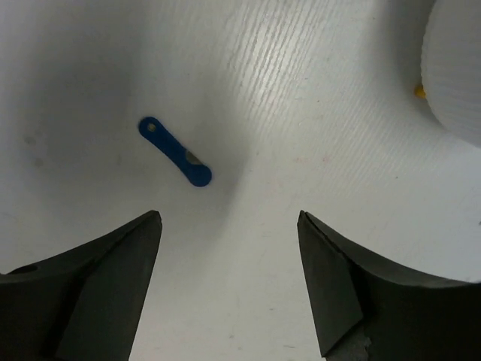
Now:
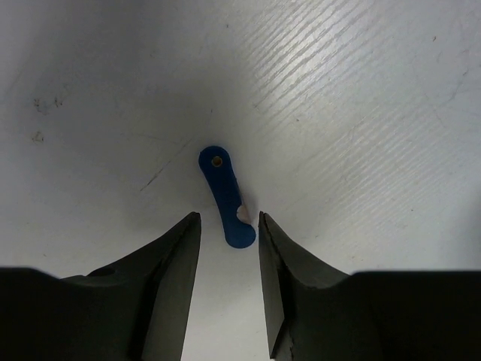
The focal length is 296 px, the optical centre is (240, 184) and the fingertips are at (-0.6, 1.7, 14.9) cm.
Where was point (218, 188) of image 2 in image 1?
[163, 146]
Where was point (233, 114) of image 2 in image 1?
[145, 90]
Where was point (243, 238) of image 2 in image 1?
[201, 176]
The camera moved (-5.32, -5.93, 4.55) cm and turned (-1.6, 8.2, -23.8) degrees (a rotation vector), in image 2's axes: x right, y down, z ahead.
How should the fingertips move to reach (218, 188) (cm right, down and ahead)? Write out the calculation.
Match in image 1: (163, 146)
Lens distortion: small
With the camera's turn undone = (163, 146) rotated by (1.6, -8.2, 23.8) degrees = (142, 98)
Parallax in y = 98 − 188 = -90 px
Pixels from centre = 98 − 184 = -86 px
Depth = (focal length × move down − pixels from centre × move ahead) / parallax = (296 × (-5.93) − (-86) × 4.55) / (-90) = (-1755.28 − (-391.3)) / (-90) = -1363.98 / (-90) = 15.2 cm
Right of the camera = (x − centre x) × depth / focal length = (218 − 240) × 15.2 / 296 = -1.1 cm
Down from the camera = (y − centre y) × depth / focal length = (188 − 184) × 15.2 / 296 = 0.2 cm
From the fingertips = (right, down, depth) − fingertips = (-1.1, 0.2, 15.2) − (-0.6, 1.7, 14.9) = (-0.5, -1.5, 0.3) cm
Is that point where the fingertips would close? maybe
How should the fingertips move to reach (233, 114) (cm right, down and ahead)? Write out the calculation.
Match in image 1: (145, 90)
Lens distortion: small
With the camera's turn undone = (145, 90) rotated by (1.6, -8.2, 23.8) degrees = (148, 35)
Parallax in x = 148 − 233 = -85 px
Pixels from centre = 148 − 240 = -92 px
Depth = (focal length × move right − pixels from centre × move ahead) / parallax = (296 × (-5.32) − (-92) × 4.55) / (-85) = (-1574.72 − (-418.6)) / (-85) = -1156.12 / (-85) = 13.6 cm
Right of the camera = (x − centre x) × depth / focal length = (233 − 240) × 13.6 / 296 = -0.3 cm
Down from the camera = (y − centre y) × depth / focal length = (114 − 184) × 13.6 / 296 = -3.2 cm
From the fingertips = (right, down, depth) − fingertips = (-0.3, -3.2, 13.6) − (-0.6, 1.7, 14.9) = (0.3, -4.9, -1.3) cm
Is that point where the fingertips would close? no
